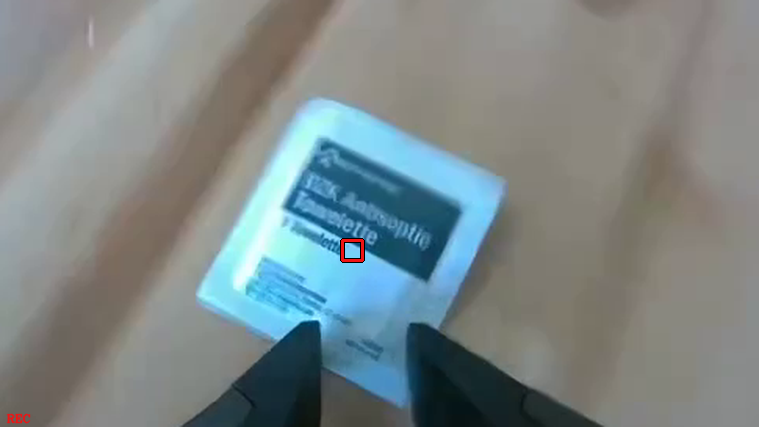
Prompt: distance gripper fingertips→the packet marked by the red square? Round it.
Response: ~1 inch

